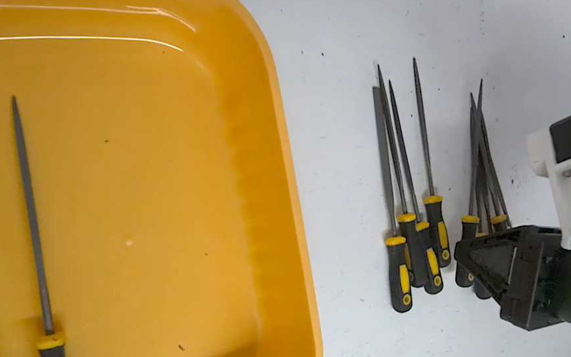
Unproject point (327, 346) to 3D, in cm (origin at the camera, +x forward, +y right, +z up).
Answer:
(34.2, 3.3, -12.5)

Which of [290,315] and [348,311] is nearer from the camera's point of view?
[290,315]

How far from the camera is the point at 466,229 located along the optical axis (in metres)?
0.39

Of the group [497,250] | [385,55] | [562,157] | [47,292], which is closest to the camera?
[47,292]

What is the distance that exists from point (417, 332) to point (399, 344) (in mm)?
22

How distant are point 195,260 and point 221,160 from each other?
2.51 inches

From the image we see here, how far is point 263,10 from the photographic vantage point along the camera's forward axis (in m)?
0.34

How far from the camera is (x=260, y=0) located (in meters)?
0.34

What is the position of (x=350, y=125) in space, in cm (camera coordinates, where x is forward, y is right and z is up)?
(36.3, 5.4, 3.9)

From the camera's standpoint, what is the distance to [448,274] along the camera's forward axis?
1.305ft

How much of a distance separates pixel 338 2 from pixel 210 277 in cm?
21.7

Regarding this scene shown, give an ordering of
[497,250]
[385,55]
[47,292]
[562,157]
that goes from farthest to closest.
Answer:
[385,55]
[497,250]
[562,157]
[47,292]

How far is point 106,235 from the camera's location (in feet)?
0.94

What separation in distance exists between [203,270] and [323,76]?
0.16 metres

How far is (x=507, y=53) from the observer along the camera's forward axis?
44.7 centimetres

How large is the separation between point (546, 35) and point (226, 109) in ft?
1.27

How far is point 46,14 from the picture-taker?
0.27 meters

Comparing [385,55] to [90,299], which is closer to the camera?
[90,299]

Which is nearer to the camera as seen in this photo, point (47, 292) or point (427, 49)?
point (47, 292)

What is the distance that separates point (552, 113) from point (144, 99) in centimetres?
42.8

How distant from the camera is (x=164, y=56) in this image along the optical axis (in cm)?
30.6

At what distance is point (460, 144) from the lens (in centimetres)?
41.3

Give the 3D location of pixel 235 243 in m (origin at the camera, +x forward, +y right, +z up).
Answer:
(0.314, -0.031, -0.043)
